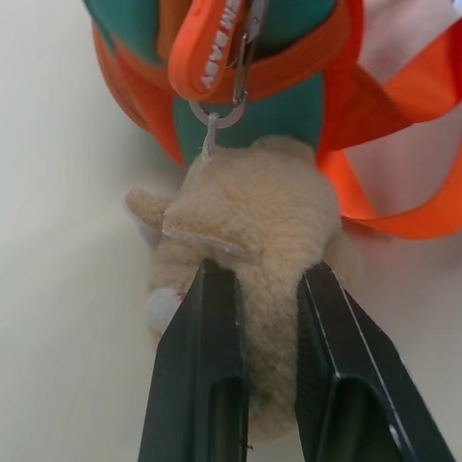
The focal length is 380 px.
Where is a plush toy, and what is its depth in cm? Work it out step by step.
Pixel: (252, 220)
Endpoints: (225, 148), (279, 436)
Size in pixels = sqrt((279 - 225)**2 + (436 - 148)**2) = 293 px
Actual size ~ 6.8 cm
Distance = focal length * actual size / size in pixels = 380 * 6.8 / 293 = 8.8 cm
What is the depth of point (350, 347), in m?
0.063
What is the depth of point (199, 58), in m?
0.068
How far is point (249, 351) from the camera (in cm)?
7.4
